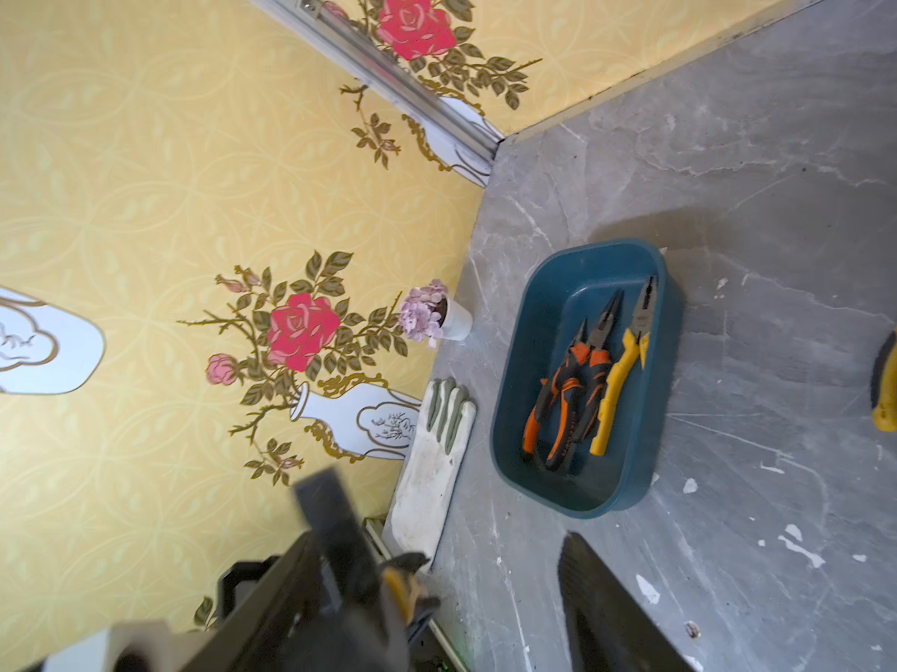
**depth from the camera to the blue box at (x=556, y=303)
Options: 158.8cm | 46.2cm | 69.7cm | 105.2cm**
46.2cm

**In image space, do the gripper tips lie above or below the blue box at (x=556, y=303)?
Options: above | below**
below

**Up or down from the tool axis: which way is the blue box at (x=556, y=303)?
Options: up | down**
down

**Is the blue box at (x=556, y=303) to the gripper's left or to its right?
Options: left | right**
right

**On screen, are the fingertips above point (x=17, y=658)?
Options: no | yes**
yes

